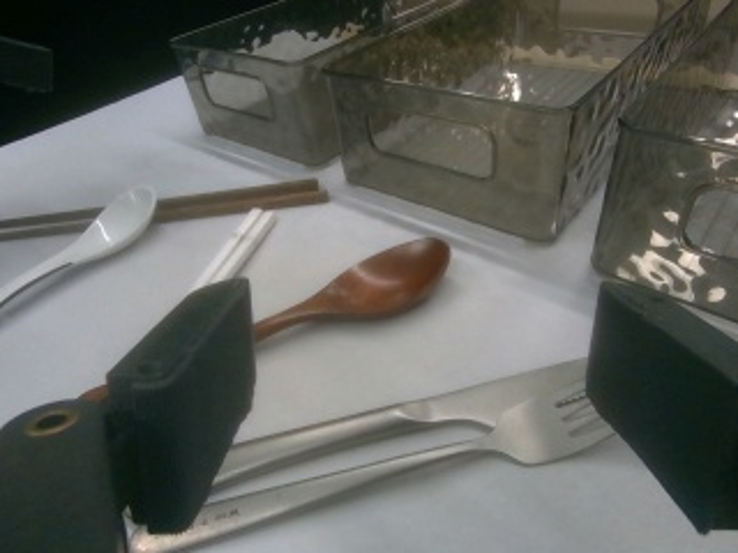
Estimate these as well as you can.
So which is further, the spot at pixel <676, 243> or the spot at pixel <556, 273>?
Answer:
The spot at pixel <556, 273> is farther.
Please report the distance between the lens and the spot at pixel <568, 441>. Round it.
Answer:
Roughly 0.18 meters from the viewpoint.
Who's farther from the camera here, the spot at pixel <298, 346> or the spot at pixel <598, 464>?
Answer:
That's the spot at pixel <298, 346>.
Is the spot at pixel <1, 275> in front of the spot at pixel <261, 349>, as seen from the camera?
Answer:
Nope.
Estimate the true distance between the spot at pixel <568, 441> and the spot at pixel <676, 243>. Round it.
Answer:
That's roughly 0.09 meters.
Length of the straight line joining the spot at pixel <556, 273> and the spot at pixel <298, 346>? Round it.
Answer:
0.13 meters or so.
Estimate how far the spot at pixel <1, 275> lies from the spot at pixel <261, 349> in the physical scene. Round it.
Answer:
approx 0.19 meters
